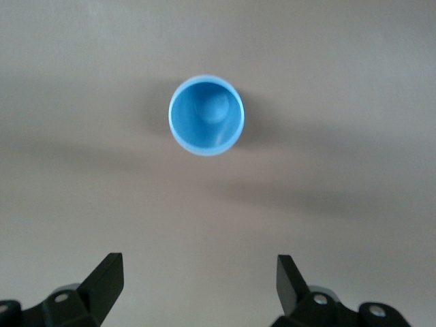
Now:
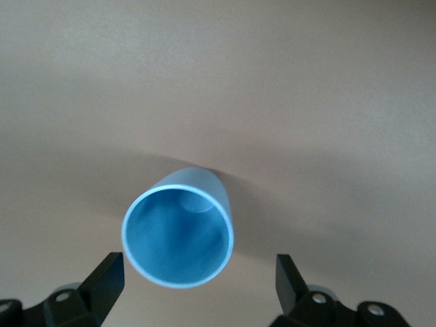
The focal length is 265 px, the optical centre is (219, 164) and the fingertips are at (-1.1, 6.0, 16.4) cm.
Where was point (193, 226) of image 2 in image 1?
[212, 129]
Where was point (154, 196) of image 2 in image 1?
[184, 94]
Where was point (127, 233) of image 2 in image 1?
[172, 119]
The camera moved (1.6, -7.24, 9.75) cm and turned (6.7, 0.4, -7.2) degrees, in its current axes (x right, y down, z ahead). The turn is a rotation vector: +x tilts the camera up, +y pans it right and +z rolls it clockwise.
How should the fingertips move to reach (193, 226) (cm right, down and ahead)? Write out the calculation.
In image 1: (212, 129)
Lens distortion: small
With the camera's turn undone = (212, 129) rotated by (-6.7, -0.4, 7.2) degrees = (213, 159)
Parallax in y = 159 - 226 = -67 px
Pixels from centre = 159 - 164 = -5 px
Depth = (focal length · move down - pixels from centre · move ahead) / parallax = (265 · (-7.24) - (-5) · 9.75) / (-67) = (-1918.6 - (-48.75)) / (-67) = -1869.85 / (-67) = 27.9 cm
Right of the camera = (x - centre x) · depth / focal length = (193 - 219) · 27.9 / 265 = -2.7 cm
Down from the camera = (y - centre y) · depth / focal length = (226 - 164) · 27.9 / 265 = 6.5 cm
From the fingertips = (right, down, depth) - fingertips = (-2.7, 6.5, 27.9) - (-1.1, 6.0, 16.4) = (-1.6, 0.5, 11.5) cm
Would the fingertips close on that exact spot? no
